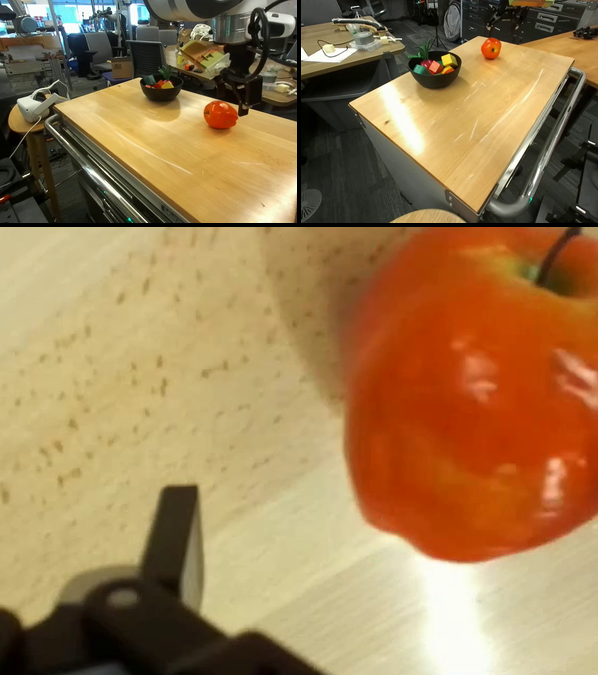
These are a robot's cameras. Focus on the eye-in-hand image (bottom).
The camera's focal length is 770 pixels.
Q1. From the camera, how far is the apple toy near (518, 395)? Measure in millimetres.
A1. 147 mm

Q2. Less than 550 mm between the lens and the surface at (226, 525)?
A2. yep

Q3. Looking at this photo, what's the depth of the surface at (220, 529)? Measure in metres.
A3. 0.250 m

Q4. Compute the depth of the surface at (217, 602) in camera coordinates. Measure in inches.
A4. 10.5 in

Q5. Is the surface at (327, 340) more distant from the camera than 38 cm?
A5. nope

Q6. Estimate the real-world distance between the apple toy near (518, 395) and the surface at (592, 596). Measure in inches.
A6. 6.1 in

